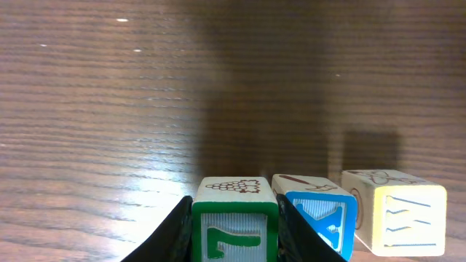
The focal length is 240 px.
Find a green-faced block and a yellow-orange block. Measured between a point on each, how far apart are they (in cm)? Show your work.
Green-faced block: pixel (235, 207), depth ≈ 7.7 cm
Yellow-orange block: pixel (402, 200), depth ≈ 9.8 cm
Difference across the image ≈ 7.0 cm
Depth difference = 9.8 - 7.7 = 2.1 cm
Straight-line distance = sqrt(difference across the image^2 + depth difference^2) = sqrt(7.0^2 + 2.1^2) = 7.3 cm
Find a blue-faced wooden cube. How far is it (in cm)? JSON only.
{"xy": [324, 203], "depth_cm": 9.4}
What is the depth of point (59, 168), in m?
0.13
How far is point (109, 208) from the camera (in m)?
0.13
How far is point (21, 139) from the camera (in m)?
0.13
